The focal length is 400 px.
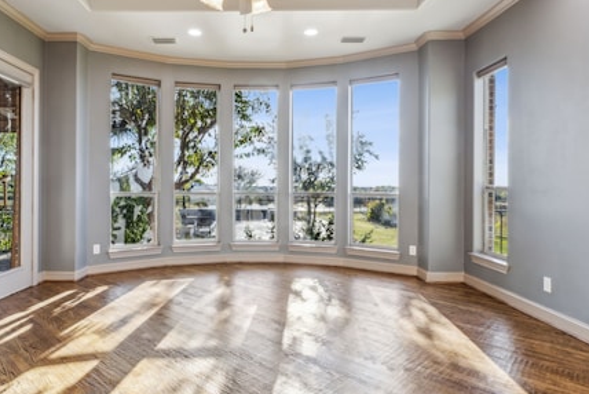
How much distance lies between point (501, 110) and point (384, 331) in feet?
8.57

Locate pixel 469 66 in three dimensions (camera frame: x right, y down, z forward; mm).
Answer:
(1947, -1475, 4742)

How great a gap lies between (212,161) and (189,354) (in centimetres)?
340

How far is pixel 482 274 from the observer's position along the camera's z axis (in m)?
4.57

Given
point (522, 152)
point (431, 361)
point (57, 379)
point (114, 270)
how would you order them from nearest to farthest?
point (57, 379), point (431, 361), point (522, 152), point (114, 270)

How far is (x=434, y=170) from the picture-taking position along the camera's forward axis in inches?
192

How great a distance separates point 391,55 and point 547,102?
2168 mm

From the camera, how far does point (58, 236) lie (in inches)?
173

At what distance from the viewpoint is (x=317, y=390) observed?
2278 millimetres

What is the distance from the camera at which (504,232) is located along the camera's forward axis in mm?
4300

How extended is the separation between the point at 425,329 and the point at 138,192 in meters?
3.77

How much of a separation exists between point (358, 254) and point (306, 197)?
1.05 metres

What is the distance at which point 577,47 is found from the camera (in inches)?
128

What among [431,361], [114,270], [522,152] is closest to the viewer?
[431,361]

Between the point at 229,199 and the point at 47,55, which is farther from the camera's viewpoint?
the point at 229,199

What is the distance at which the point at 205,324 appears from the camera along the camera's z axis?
3206mm

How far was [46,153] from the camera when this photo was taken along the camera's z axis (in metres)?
4.36

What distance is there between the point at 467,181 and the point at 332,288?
1963mm

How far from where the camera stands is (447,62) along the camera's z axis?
4.86 meters

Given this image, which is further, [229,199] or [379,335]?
[229,199]

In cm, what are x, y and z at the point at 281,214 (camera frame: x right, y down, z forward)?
(-21, 24, 582)

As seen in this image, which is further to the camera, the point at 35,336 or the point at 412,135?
the point at 412,135

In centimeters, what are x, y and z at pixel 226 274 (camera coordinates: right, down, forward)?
(-85, 95, 491)
